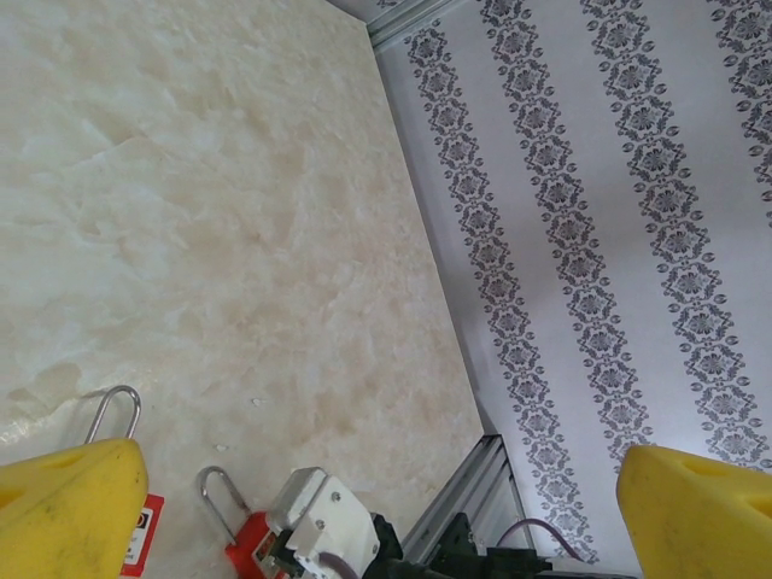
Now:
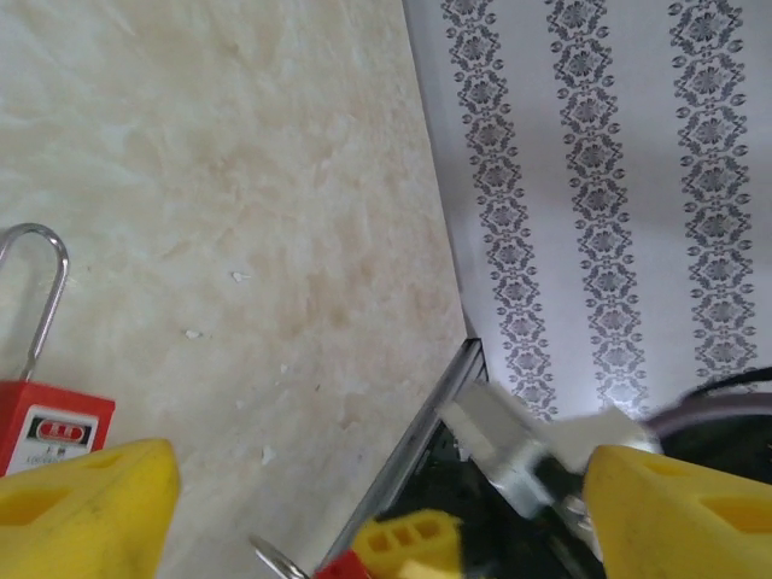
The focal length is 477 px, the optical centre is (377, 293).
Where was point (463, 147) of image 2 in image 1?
[468, 265]
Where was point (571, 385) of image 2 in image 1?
[592, 479]
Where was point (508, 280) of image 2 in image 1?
[520, 379]
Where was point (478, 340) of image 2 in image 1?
[498, 436]
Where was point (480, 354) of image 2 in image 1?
[502, 449]
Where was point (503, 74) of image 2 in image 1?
[494, 204]
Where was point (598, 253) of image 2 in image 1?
[598, 353]
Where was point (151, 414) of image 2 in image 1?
[189, 507]
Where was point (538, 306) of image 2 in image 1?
[550, 403]
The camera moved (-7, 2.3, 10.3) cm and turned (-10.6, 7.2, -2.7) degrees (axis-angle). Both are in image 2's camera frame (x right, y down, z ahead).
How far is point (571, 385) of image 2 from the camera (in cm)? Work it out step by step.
Same point in image 1: (592, 479)
Lens distortion: small
Corrected for the turn = (592, 479) rotated by (10.6, -7.2, 2.7) degrees = (508, 385)
Disparity in x = 508 - 571 = -63 px
Pixels from centre = 508 - 377 = 131 px
Depth = (focal length * move right - pixels from centre * move ahead) / disparity = (477 * (-7) - 131 * 10.3) / (-63) = (-3339 - 1349.3) / (-63) = -4688.3 / (-63) = 74.4 cm
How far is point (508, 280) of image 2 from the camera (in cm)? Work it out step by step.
Same point in image 1: (520, 379)
Lens distortion: small
Corrected for the turn = (520, 379) rotated by (10.6, -7.2, 2.7) degrees = (453, 294)
Disparity in x = 453 - 508 = -55 px
Pixels from centre = 453 - 377 = 76 px
Depth = (focal length * move right - pixels from centre * move ahead) / disparity = (477 * (-7) - 76 * 10.3) / (-55) = (-3339 - 782.8) / (-55) = -4121.8 / (-55) = 74.9 cm
